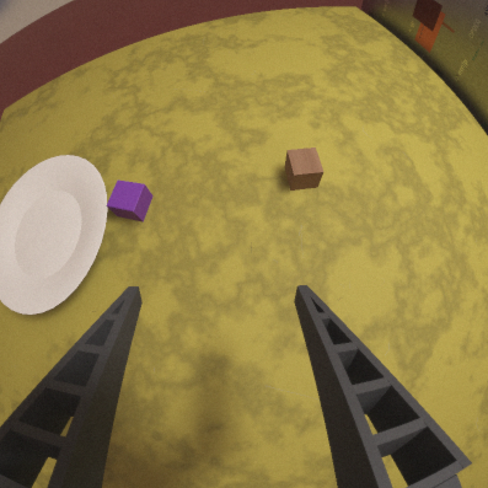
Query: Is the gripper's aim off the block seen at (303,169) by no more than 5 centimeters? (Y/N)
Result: N
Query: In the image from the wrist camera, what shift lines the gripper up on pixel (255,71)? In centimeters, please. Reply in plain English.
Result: 4.9 centimeters to the right and 11.7 centimeters up to line up with pixel (255,71).
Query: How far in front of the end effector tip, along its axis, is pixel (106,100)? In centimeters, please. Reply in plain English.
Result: Around 29.0 centimeters forward.
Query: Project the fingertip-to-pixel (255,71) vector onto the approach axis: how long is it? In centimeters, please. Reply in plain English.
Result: Looks like 28.4 centimeters.
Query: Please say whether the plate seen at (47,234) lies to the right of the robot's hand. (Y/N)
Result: N
